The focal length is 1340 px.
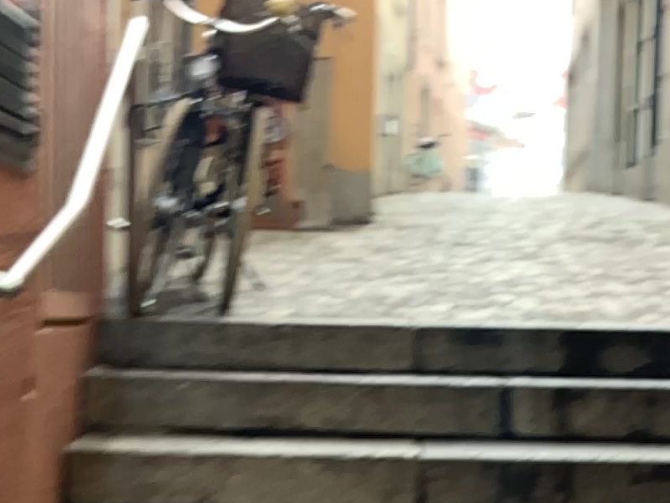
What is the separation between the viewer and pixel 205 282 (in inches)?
176

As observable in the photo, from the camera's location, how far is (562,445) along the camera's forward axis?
3.51 metres

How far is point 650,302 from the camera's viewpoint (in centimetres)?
469

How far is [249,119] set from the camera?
4673 mm

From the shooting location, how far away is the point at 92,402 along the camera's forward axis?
146 inches

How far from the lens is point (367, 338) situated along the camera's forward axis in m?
3.93

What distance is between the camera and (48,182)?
10.4 ft

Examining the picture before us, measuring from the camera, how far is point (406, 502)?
3.29m

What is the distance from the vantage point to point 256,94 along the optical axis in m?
4.66
